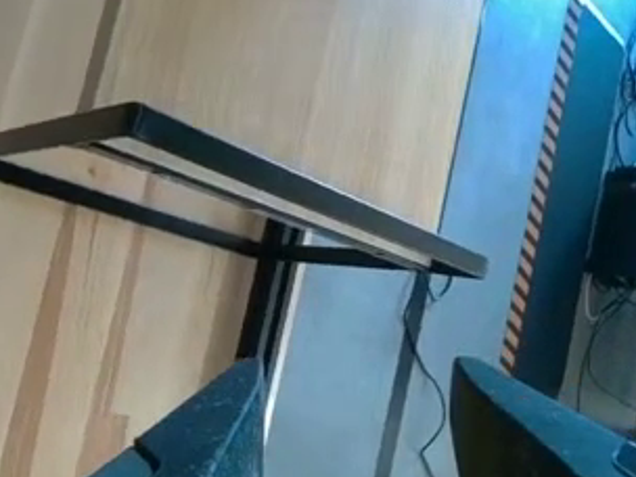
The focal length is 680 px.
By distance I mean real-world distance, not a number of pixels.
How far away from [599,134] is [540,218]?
0.52m

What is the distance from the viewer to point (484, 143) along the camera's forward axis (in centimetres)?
217.0

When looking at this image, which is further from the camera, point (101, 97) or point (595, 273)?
point (595, 273)

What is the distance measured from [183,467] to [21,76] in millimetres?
332

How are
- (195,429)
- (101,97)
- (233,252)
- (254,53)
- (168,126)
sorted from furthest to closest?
(233,252)
(254,53)
(101,97)
(168,126)
(195,429)

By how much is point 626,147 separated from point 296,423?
6.533 feet

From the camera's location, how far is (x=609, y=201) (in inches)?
109.44

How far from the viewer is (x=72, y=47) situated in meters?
0.37

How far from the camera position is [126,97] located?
230mm

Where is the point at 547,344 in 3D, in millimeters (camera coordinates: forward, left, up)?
(2557, -861, -400)

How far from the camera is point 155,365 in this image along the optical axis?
41.3cm

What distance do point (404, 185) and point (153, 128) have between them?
164 mm

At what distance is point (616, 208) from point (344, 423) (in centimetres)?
159.7

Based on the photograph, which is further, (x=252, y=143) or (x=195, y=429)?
(x=252, y=143)

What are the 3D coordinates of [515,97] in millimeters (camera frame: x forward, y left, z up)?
(2280, -652, 464)

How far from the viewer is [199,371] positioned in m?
0.44

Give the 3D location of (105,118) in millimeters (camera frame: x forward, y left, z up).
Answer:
(207, 65, 36)

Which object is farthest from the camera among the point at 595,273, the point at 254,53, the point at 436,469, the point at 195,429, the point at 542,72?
the point at 595,273

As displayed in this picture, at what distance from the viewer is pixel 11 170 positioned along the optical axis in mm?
344

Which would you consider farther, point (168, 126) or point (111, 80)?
point (111, 80)

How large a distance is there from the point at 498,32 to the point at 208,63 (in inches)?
82.61

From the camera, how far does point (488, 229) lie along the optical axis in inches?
87.68

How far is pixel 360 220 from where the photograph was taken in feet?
0.88
